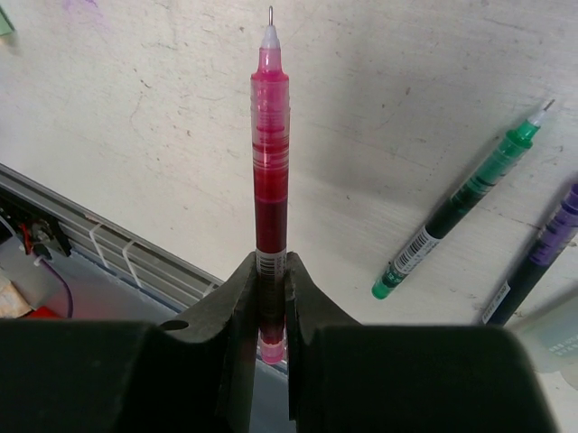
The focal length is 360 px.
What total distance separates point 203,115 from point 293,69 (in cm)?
6.2

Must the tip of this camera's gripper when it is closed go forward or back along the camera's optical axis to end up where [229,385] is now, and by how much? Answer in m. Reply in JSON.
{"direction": "back", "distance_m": 0.083}

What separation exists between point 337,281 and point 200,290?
164 mm

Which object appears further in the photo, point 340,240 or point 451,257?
point 340,240

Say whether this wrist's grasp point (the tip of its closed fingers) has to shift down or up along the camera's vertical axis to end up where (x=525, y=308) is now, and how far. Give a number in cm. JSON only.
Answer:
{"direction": "down", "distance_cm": 2.4}

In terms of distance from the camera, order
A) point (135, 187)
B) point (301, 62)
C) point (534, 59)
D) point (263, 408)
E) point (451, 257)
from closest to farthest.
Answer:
point (534, 59)
point (301, 62)
point (451, 257)
point (135, 187)
point (263, 408)

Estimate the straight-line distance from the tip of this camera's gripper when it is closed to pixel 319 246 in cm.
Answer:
6.0

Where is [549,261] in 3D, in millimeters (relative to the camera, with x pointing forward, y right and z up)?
(132, 98, -15)

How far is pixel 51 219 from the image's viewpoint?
0.402 m

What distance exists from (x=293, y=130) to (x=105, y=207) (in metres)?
0.224

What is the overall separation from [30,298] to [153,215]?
757mm

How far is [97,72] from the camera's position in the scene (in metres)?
0.202

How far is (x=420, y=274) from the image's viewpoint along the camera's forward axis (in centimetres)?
18.0

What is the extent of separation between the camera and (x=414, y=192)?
15.1 centimetres

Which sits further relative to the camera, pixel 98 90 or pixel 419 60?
pixel 98 90

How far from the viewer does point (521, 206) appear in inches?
5.22

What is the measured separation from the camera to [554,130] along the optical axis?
11.2cm

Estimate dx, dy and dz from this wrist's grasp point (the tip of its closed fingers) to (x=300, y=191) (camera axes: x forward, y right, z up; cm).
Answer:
(3.5, 1.2, 3.2)

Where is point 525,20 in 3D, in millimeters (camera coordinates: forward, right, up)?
(99, 67, 57)

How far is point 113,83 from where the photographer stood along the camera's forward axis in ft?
0.659

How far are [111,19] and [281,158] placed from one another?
0.145m

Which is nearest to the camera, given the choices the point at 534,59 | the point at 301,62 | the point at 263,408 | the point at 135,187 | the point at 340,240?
the point at 534,59

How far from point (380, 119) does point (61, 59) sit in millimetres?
195

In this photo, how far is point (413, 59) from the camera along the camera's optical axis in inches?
4.69

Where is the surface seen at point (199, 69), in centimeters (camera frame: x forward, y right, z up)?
(16.5, -4.2, 7.2)

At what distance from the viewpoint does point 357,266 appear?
0.654 feet

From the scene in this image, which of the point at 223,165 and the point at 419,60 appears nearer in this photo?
the point at 419,60
